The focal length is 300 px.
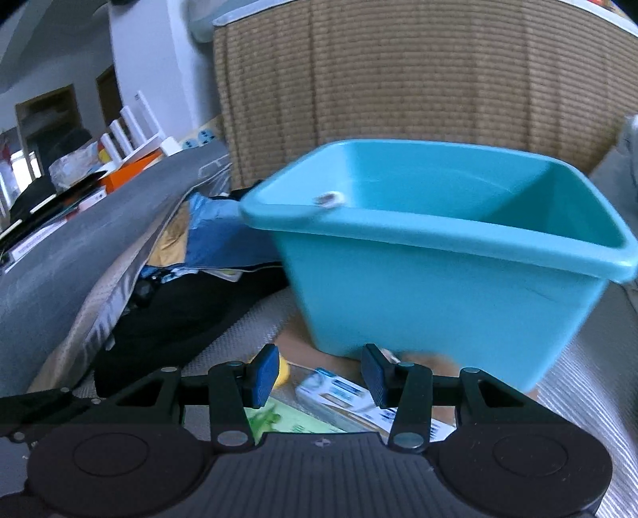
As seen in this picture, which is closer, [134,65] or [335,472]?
[335,472]

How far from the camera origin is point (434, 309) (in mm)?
170

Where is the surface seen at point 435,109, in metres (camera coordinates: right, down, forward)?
(0.167, -0.251, 0.352)

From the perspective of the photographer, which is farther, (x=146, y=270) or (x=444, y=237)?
(x=146, y=270)

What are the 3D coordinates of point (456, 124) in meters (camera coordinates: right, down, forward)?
(0.198, -0.228, 0.352)

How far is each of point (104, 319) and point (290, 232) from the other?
10.61 inches

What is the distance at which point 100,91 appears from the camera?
2276 millimetres

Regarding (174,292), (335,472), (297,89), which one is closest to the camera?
(335,472)

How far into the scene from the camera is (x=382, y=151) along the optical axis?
0.271m

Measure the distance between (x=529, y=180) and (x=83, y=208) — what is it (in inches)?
25.35

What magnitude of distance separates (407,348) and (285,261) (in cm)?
10.8

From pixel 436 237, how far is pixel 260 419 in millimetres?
188

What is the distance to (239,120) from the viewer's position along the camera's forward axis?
0.467 metres

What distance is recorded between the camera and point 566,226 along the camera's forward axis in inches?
7.14

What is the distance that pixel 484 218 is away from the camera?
25.9cm

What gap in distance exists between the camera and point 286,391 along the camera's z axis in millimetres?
243

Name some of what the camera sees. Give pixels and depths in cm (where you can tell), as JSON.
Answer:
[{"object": "toothpaste box", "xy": [347, 403], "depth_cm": 20.0}, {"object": "partly hidden yellow toy", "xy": [284, 373]}]

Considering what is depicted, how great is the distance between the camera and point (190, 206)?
37.5 centimetres
